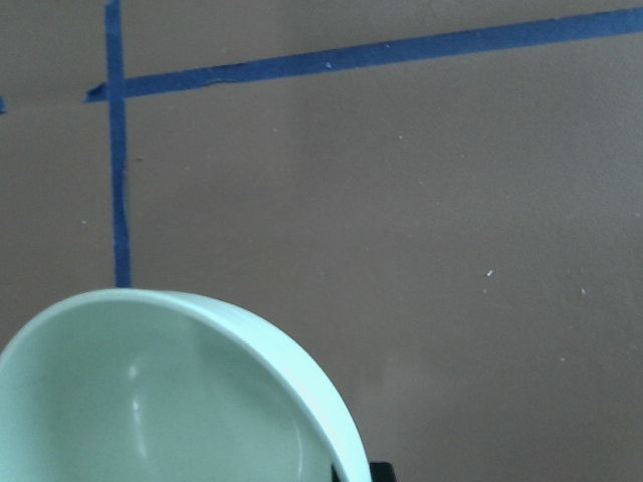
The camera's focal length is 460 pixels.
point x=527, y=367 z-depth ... 7.8 in
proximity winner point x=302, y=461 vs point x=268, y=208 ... point x=302, y=461
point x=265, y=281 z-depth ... 8.8 in
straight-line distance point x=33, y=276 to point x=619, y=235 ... 11.3 in
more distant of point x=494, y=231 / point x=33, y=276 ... point x=33, y=276
